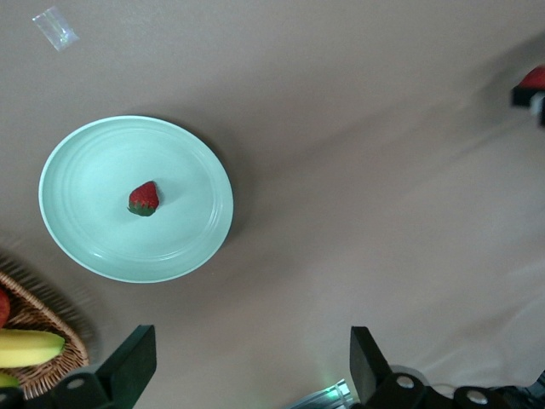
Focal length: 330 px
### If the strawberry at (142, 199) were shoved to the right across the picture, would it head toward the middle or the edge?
The middle.

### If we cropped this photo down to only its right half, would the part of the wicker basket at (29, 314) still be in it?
No.

